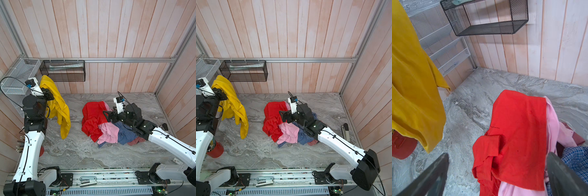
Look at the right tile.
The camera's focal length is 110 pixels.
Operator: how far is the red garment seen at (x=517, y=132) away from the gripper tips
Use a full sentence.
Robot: The straight-line distance between the gripper tips and the red garment seen at (x=517, y=132) is 0.181 m.
